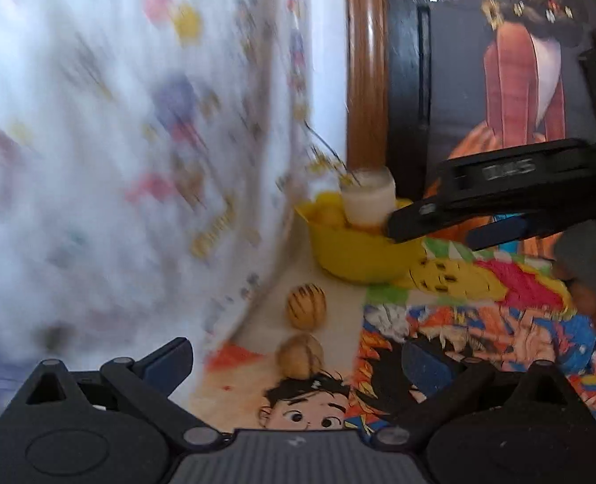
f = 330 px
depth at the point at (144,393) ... 2.7 in
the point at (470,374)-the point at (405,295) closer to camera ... the point at (470,374)
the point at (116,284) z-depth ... 5.8 in
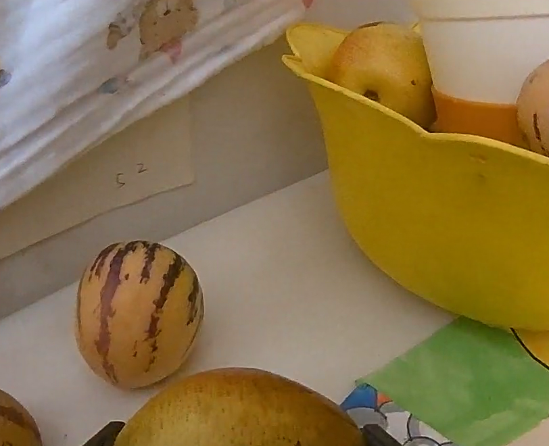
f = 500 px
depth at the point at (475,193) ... 5.9 in
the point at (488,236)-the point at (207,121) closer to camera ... the point at (488,236)
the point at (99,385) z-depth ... 7.2 in
